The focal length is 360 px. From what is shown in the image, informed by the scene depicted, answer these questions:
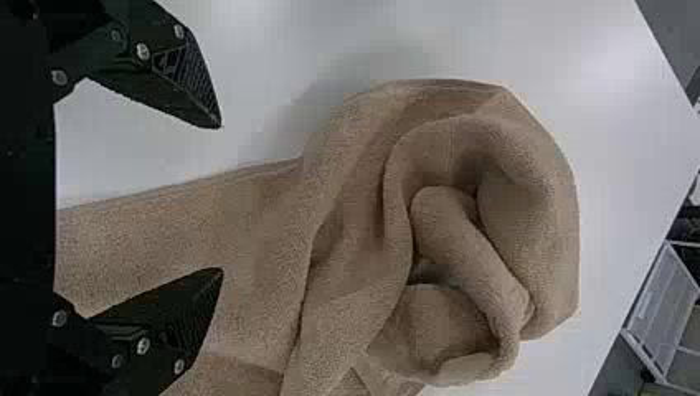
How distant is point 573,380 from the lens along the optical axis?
38.5cm

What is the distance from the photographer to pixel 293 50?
290 mm

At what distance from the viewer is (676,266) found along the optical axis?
1768mm

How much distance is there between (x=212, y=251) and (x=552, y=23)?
17.29 inches

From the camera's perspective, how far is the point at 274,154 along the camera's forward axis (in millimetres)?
274

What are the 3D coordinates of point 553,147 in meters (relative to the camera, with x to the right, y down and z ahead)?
(0.146, -0.036, 0.261)

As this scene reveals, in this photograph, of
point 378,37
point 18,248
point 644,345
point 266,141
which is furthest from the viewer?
point 644,345

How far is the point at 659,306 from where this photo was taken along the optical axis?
1.693 m

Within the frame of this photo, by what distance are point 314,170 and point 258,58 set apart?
10.7 cm

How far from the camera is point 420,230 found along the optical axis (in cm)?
26.6

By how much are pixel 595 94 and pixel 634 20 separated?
5.49 inches

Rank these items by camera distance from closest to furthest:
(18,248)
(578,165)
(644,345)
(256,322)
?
(18,248) < (256,322) < (578,165) < (644,345)

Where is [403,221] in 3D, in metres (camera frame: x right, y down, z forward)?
(0.035, 0.019, 0.264)

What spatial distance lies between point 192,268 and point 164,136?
9.4cm

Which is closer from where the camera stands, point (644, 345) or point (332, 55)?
point (332, 55)

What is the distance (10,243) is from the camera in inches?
3.73

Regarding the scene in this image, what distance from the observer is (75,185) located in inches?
8.92

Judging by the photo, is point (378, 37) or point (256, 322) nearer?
point (256, 322)

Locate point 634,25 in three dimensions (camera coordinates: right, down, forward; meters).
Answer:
(0.372, -0.228, 0.473)

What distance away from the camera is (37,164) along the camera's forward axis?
0.097 m

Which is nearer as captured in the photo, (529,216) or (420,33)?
(529,216)

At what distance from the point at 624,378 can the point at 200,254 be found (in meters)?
2.164
